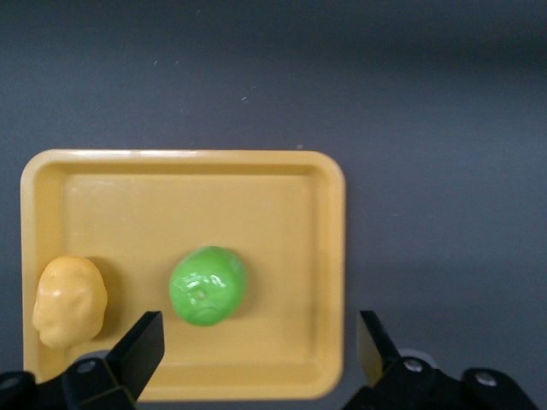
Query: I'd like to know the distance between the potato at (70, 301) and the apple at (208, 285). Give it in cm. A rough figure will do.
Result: Close to 14 centimeters.
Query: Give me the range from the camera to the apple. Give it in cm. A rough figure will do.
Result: I'd estimate 31 centimeters.
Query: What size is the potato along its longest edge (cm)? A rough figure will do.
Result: About 9 centimeters.
